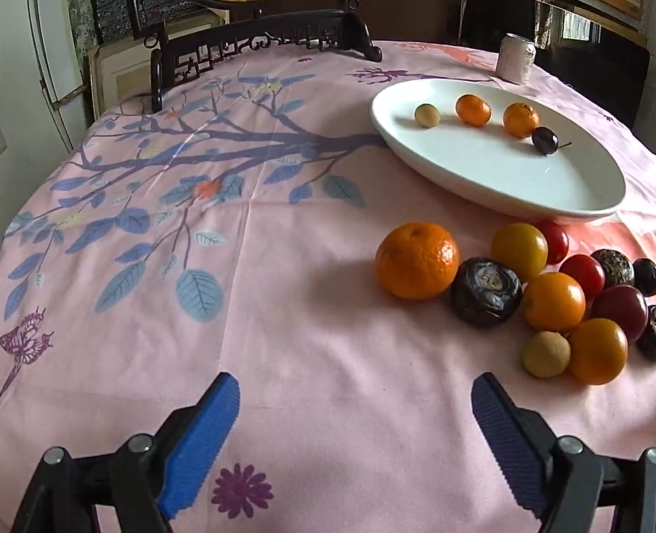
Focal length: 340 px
**Question:** If I'm looking through this camera, how far away is the big orange at <417, 261>?
**Answer:** 15.9 centimetres

**Question:** Now find how far point <258, 199> is from the big orange at <417, 261>.
**Answer:** 13.5 centimetres

**Question:** the dark cherry at <546, 140> further from lens than point <228, 250>
Return a boolean.
**Answer:** true

**Question:** how far away is the white plate at <562, 183> from the camera in this shot
**Answer:** 24.8 centimetres

**Question:** what is distance between the dark cherry at <546, 140> and point <228, 250>
**Answer:** 30.8 centimetres

